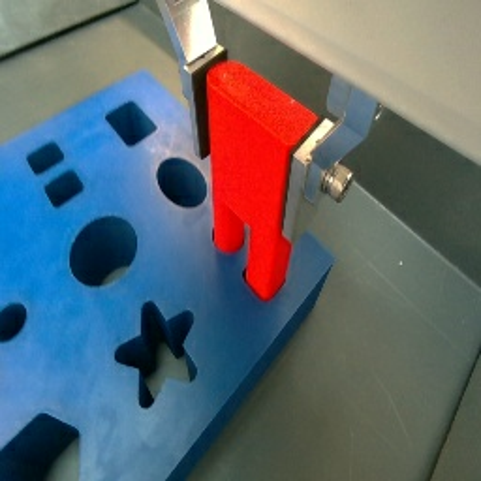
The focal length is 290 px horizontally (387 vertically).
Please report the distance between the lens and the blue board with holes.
16.7 centimetres.
